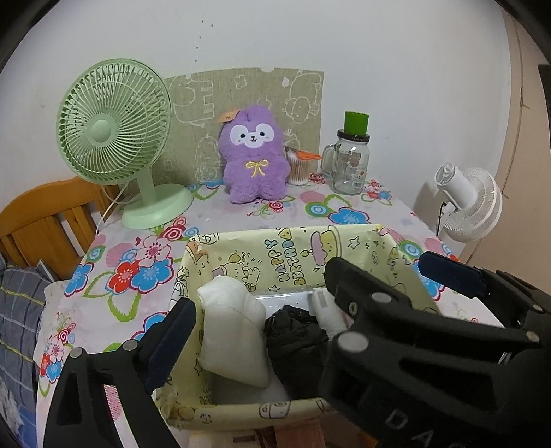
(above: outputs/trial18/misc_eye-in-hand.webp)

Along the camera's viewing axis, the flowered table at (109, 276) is 26.7 cm out.
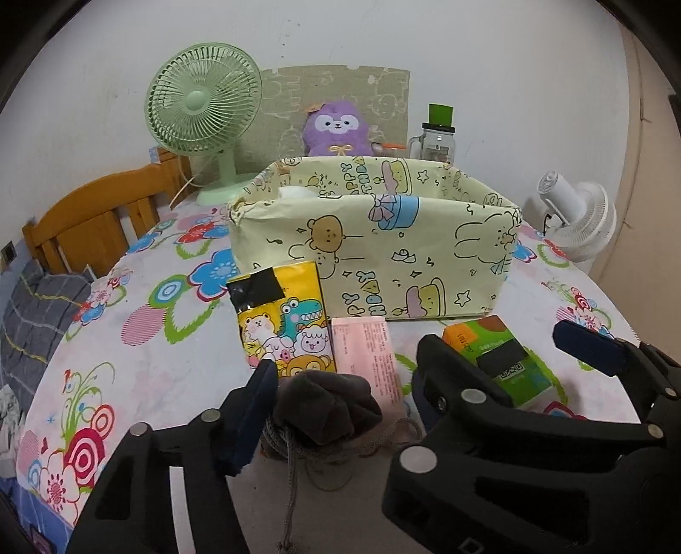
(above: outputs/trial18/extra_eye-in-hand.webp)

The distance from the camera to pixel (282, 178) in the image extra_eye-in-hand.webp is 24.8 cm.
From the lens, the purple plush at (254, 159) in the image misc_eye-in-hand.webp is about 41.3 cm away.
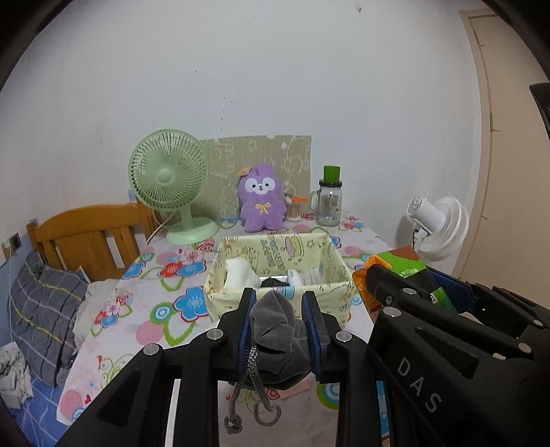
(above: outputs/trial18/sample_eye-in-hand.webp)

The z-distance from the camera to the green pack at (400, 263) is 12.1 cm.
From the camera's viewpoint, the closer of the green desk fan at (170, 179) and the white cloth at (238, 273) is the white cloth.
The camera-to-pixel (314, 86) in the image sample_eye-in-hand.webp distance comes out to 57.7 cm.
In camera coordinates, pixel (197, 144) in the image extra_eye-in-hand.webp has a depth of 34.2 cm.
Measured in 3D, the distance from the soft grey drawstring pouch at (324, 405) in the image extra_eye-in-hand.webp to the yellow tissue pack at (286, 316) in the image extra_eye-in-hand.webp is 5.8 cm.
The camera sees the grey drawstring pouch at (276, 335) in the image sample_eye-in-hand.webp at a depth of 8.7 cm.
